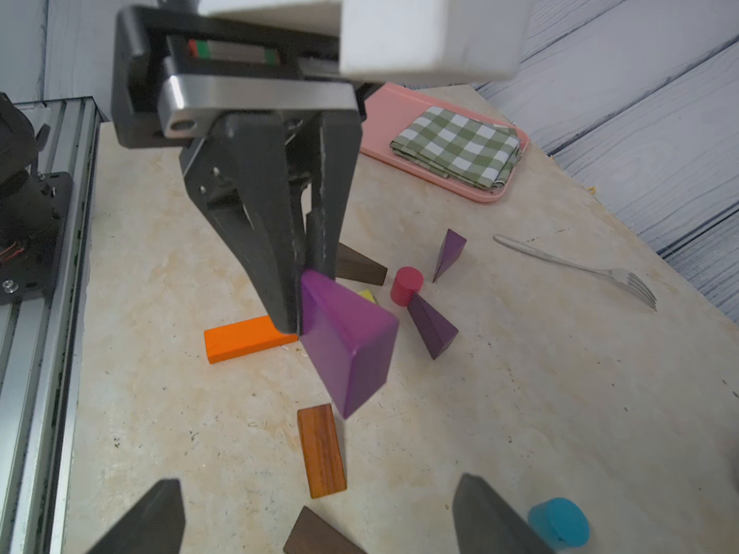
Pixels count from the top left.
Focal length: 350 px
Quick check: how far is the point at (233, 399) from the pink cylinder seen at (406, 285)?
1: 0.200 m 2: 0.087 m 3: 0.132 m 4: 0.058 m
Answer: 1
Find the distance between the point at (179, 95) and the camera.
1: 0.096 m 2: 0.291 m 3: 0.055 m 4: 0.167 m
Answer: 1
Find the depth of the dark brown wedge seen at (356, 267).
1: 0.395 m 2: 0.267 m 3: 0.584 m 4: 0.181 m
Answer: 1
